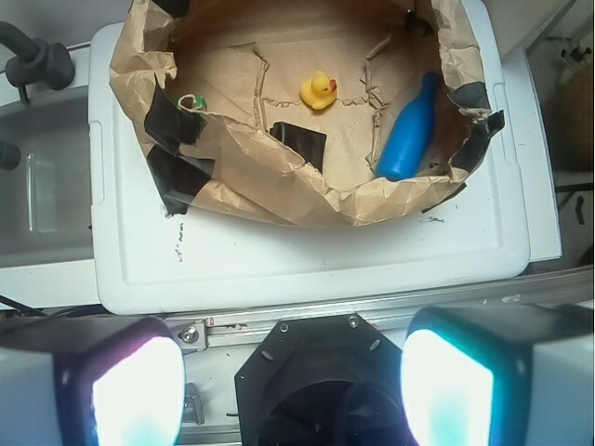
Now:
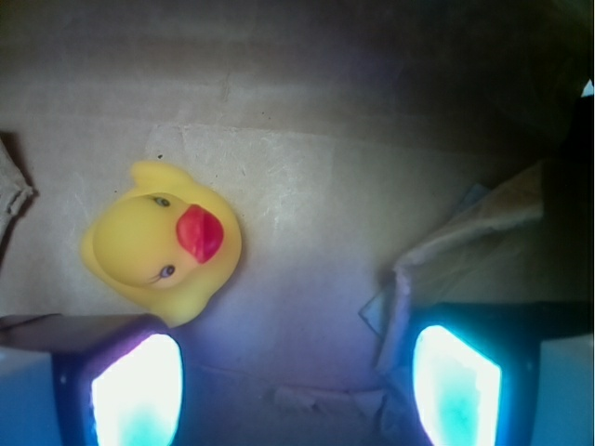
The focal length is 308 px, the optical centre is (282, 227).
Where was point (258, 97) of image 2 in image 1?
[323, 30]
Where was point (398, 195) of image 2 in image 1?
[363, 49]
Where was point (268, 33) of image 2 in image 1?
[323, 13]
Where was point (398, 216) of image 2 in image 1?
[364, 54]
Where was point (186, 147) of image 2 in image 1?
[307, 46]
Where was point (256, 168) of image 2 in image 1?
[326, 48]
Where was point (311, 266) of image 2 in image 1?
[345, 69]
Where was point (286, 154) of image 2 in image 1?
[333, 44]
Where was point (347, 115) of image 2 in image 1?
[347, 31]
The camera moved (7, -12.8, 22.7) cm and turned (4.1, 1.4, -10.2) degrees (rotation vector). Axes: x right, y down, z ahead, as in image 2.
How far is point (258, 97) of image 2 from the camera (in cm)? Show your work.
In image 1: (323, 30)
Lens distortion: too large to triangulate
Estimated depth ~ 7.8 cm
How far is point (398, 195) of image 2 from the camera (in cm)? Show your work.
In image 1: (363, 49)
Lens distortion: too large to triangulate
Estimated depth ~ 7.7 cm
